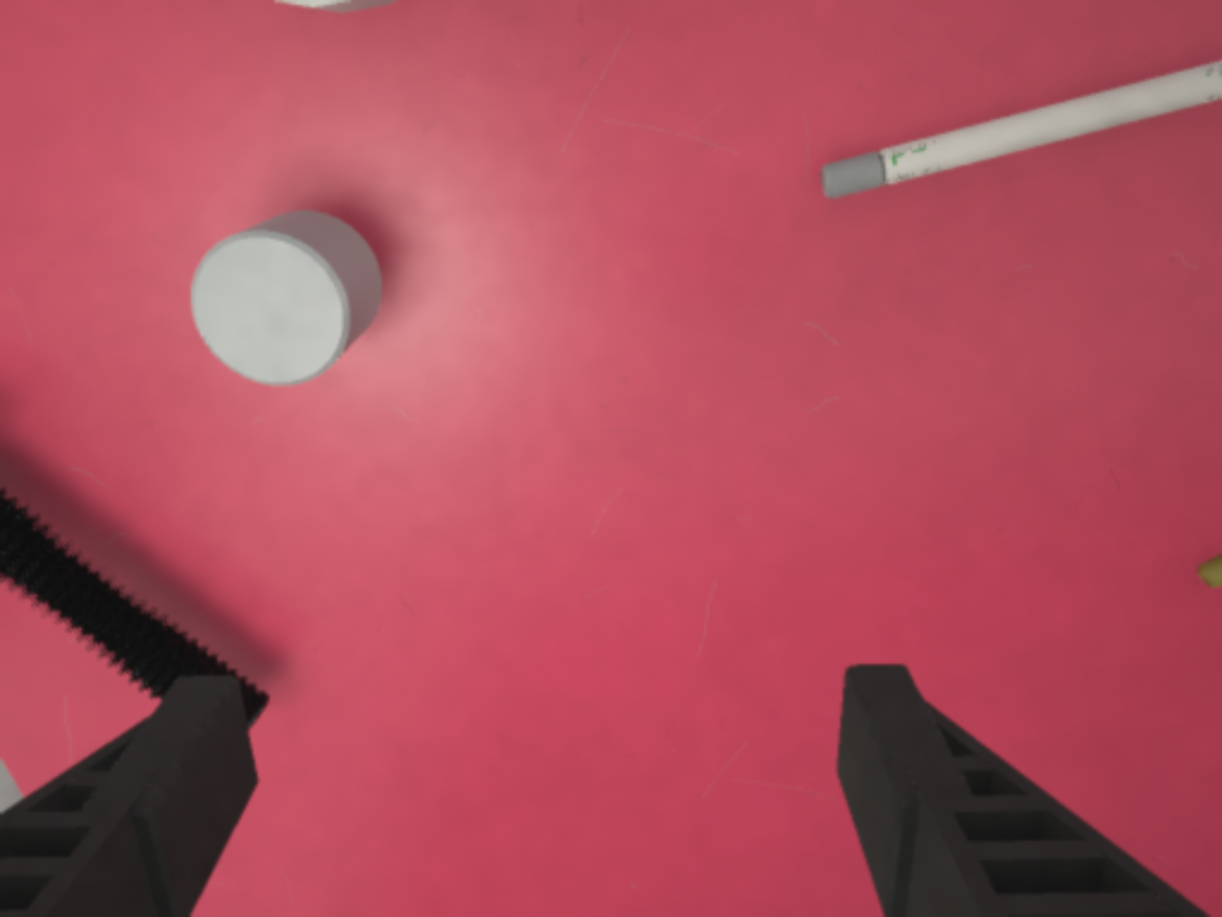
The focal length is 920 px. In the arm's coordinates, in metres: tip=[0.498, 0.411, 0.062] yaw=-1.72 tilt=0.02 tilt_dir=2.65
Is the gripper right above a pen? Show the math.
Pen: pixel (1025, 130)
Spot straight below the gripper: (582, 385)
Gap right in the image ≈ 0.103 m
Gap up in the image ≈ 0.061 m
Image right, in the arm's axes = (cos(yaw), sin(yaw)) = (cos(-1.72), sin(-1.72)) = (-0.149, -0.989)
Image up, in the arm's axes = (-sin(yaw), cos(yaw)) = (0.989, -0.149)
Move = gap right * image right + gap up * image up = 0.103 * (-0.149, -0.989) + 0.061 * (0.989, -0.149) = (0.045, -0.111) m
New position = tip + move = (0.498, 0.411) + (0.045, -0.111) = (0.543, 0.300) m
Length of the move = sqrt(0.045^2 + (-0.111)^2) = 0.120 m
Lined up (within 0.02 m)? 0.120 >= 0.02, so no
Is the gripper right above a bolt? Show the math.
Bolt: pixel (106, 610)
Spot straight below the gripper: (582, 385)
Gap right in the image ≈ -0.126 m
Gap up in the image ≈ -0.051 m
Image right, in the arm's axes = (cos(yaw), sin(yaw)) = (cos(-1.72), sin(-1.72)) = (-0.149, -0.989)
Image up, in the arm's axes = (-sin(yaw), cos(yaw)) = (0.989, -0.149)
Move = gap right * image right + gap up * image up = -0.126 * (-0.149, -0.989) + (-0.051) * (0.989, -0.149) = (-0.032, 0.132) m
New position = tip + move = (0.498, 0.411) + (-0.032, 0.132) = (0.466, 0.543) m
Length of the move = sqrt((-0.032)^2 + 0.132^2) = 0.136 m
Lined up (within 0.02 m)? 0.136 >= 0.02, so no
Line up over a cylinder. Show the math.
Cylinder: pixel (287, 297)
Spot straight below the gripper: (582, 385)
Gap right in the image ≈ -0.061 m
Gap up in the image ≈ 0.032 m
Image right, in the arm's axes = (cos(yaw), sin(yaw)) = (cos(-1.72), sin(-1.72)) = (-0.149, -0.989)
Image up, in the arm's axes = (-sin(yaw), cos(yaw)) = (0.989, -0.149)
Move = gap right * image right + gap up * image up = -0.061 * (-0.149, -0.989) + 0.032 * (0.989, -0.149) = (0.041, 0.056) m
New position = tip + move = (0.498, 0.411) + (0.041, 0.056) = (0.539, 0.467) m
Length of the move = sqrt(0.041^2 + 0.056^2) = 0.069 m
Lined up to begin with (within 0.02 m)? 0.069 >= 0.02, so no
